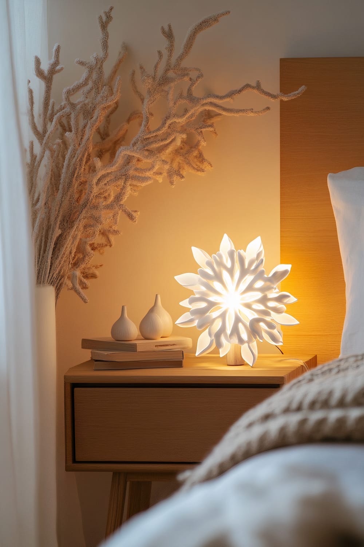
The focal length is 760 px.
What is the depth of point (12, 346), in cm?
138.9
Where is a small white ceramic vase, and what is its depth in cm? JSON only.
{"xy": [156, 322], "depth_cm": 164.3}
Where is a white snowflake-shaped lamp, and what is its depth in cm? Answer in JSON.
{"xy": [236, 301], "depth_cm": 159.7}
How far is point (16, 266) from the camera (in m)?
1.39
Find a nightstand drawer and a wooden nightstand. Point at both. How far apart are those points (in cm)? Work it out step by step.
Nightstand drawer: pixel (155, 421), depth ≈ 152.4 cm
Wooden nightstand: pixel (160, 418), depth ≈ 152.3 cm
Difference in the image plane ≈ 1.1 cm
Depth difference = 152.4 - 152.3 = 0.1 cm
Total distance = sqrt(difference in the image plane^2 + depth difference^2) = sqrt(1.1^2 + 0.1^2) = 1.1 cm
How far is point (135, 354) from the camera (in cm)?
159.4
